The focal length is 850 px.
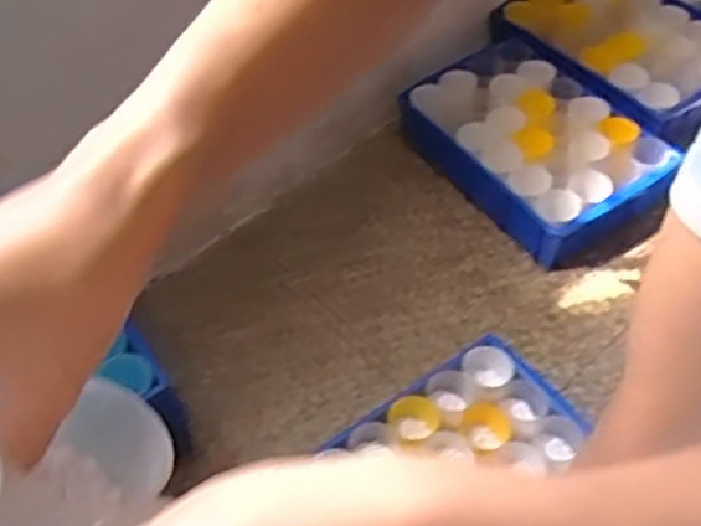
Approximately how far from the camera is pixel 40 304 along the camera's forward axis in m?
0.25

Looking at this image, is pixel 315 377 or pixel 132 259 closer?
pixel 132 259

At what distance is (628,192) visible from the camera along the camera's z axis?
1296 millimetres

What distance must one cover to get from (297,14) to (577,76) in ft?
3.96

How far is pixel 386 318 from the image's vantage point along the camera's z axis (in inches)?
50.91

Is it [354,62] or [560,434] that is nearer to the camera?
[354,62]

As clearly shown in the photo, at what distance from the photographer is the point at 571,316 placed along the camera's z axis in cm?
128.2

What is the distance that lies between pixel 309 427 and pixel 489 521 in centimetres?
100.8

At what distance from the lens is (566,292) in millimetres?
1313

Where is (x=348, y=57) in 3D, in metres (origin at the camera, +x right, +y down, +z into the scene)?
(-0.001, -0.084, 0.344)

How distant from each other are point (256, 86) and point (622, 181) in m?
1.10

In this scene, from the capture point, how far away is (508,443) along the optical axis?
1.07 m

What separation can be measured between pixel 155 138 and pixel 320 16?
0.10m

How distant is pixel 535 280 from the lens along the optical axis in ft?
4.34

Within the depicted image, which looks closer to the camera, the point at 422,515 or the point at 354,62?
the point at 422,515

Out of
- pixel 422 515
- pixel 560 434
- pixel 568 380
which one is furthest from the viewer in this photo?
pixel 568 380

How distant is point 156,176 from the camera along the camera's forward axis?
26.7 cm

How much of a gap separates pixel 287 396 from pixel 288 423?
0.04 metres

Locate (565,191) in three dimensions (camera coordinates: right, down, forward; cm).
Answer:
(32.0, -10.9, 129.9)

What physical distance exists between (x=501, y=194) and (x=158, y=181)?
1.21 meters

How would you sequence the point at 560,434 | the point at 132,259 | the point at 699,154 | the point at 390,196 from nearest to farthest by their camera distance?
the point at 132,259 < the point at 699,154 < the point at 560,434 < the point at 390,196

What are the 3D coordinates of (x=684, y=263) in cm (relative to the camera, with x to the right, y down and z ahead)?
(23.3, -0.1, 61.6)

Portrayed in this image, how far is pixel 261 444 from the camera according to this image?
45.70 inches
